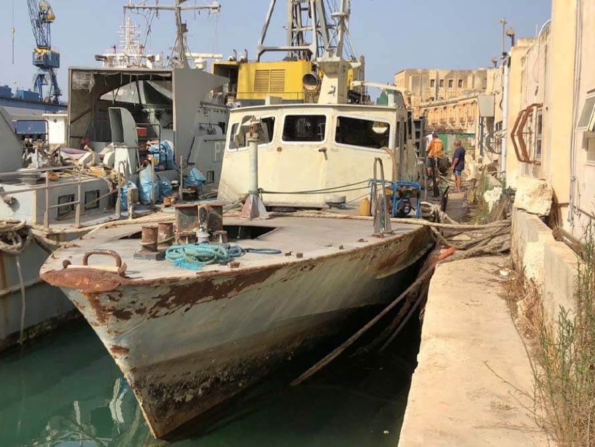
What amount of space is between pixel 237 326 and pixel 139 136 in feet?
23.3

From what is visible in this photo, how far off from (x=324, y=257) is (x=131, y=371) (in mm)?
1758

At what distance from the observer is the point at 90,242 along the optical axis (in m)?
6.17

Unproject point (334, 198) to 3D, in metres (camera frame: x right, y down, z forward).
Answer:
(0.42, -0.28, 7.71)

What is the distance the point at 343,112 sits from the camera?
26.8 ft

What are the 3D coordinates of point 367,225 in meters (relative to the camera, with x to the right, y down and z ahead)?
(0.74, 0.02, 7.10)

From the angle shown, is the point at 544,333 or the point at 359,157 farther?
the point at 359,157

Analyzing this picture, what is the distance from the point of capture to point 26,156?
1051cm

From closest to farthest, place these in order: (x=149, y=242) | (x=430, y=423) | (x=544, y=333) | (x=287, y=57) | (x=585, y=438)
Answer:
(x=585, y=438)
(x=430, y=423)
(x=544, y=333)
(x=149, y=242)
(x=287, y=57)

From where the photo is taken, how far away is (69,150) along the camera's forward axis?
1096 cm

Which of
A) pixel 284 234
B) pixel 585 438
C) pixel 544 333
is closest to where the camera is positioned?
pixel 585 438

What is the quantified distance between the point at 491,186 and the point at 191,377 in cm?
817

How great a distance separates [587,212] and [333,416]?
2823 mm

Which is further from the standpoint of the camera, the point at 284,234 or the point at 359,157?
the point at 359,157

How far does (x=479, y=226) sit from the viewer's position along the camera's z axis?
24.9 feet

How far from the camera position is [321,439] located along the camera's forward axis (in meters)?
5.67

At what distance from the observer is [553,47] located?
20.8 ft

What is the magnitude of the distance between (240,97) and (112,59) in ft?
26.5

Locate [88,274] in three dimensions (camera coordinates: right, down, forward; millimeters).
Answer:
(-1440, 350, 4592)

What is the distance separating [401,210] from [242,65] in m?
8.07

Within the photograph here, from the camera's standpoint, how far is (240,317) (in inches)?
216

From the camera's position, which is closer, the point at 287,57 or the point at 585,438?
the point at 585,438

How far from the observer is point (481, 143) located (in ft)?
52.8
